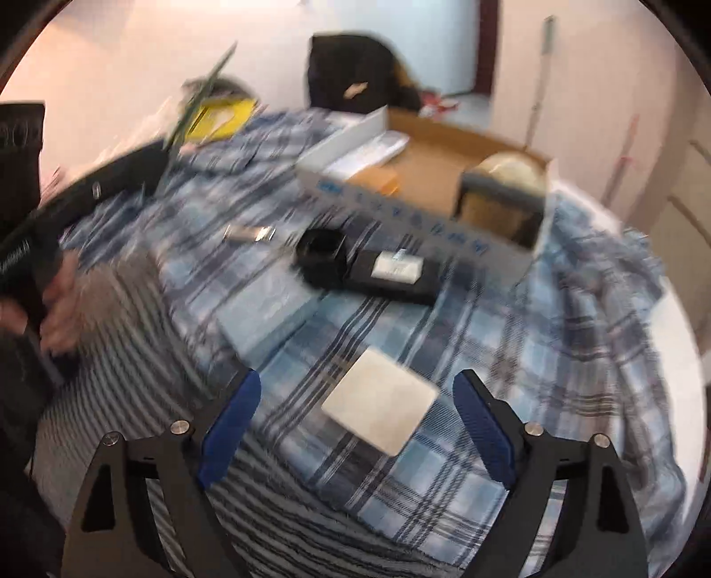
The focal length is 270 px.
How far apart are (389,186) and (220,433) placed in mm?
254

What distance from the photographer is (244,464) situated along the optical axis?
0.131 meters

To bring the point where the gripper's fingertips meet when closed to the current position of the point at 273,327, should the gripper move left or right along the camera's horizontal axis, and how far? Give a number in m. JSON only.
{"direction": "left", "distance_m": 0.054}

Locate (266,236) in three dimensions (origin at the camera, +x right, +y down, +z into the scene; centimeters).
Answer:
(-8.4, -5.8, 24.9)

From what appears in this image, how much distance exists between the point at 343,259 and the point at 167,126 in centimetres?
50.5

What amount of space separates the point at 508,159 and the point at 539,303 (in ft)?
0.405

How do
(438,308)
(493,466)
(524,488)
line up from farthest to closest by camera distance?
(438,308), (493,466), (524,488)

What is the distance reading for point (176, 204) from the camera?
11.56 inches

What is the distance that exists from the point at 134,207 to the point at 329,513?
46.9 centimetres

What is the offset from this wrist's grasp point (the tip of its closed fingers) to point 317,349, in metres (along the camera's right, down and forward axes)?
(-0.026, -0.001, 0.053)

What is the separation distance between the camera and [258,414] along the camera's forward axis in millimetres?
153

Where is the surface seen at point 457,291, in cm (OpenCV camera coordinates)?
(7.9, -0.4, 19.9)

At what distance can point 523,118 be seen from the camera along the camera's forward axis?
99.0cm

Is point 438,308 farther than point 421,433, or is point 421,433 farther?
point 438,308

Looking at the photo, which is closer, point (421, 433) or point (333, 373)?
point (421, 433)

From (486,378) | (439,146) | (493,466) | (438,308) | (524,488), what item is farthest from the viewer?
(439,146)

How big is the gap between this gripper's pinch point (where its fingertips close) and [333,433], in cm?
5.1

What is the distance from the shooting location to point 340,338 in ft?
0.607

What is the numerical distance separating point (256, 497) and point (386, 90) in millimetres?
1505

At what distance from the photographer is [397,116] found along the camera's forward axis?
31.6cm

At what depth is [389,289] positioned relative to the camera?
0.190 m

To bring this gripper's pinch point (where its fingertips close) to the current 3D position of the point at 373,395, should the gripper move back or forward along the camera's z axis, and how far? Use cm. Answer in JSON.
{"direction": "forward", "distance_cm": 3.0}

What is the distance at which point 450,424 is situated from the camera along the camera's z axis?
0.146 meters

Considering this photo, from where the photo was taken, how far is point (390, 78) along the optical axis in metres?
1.029

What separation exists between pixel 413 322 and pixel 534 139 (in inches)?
58.74

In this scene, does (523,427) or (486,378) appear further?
(486,378)

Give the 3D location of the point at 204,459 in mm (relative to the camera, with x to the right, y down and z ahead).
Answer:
(-40, 44, 56)
